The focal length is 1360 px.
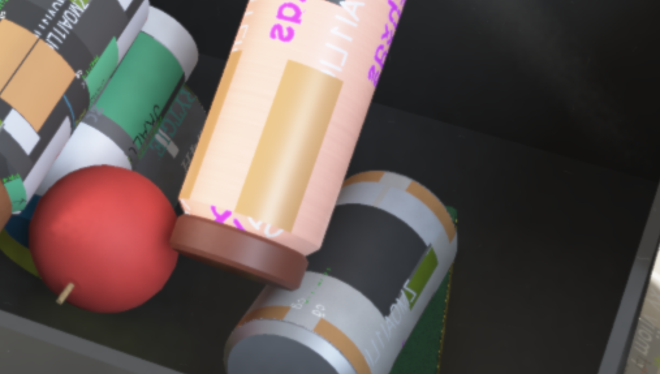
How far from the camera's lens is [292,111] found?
0.537 meters

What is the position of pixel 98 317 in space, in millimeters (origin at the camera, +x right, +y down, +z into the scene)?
(-122, 69, 715)

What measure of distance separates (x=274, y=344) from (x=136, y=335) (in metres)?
0.169

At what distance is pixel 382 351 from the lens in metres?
0.572

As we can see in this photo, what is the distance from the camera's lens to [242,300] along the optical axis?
71.7cm

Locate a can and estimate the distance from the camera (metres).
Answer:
(346, 302), 0.568 metres

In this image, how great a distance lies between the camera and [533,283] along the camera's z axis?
71.5 cm

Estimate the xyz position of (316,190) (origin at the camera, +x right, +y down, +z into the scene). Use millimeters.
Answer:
(-5, 2, 543)

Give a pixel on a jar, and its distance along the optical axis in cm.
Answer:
[4, 84], 54.4 cm

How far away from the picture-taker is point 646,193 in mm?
744

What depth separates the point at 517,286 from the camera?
2.344 ft

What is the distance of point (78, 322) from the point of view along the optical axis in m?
0.714

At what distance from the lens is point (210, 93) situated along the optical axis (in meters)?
0.799
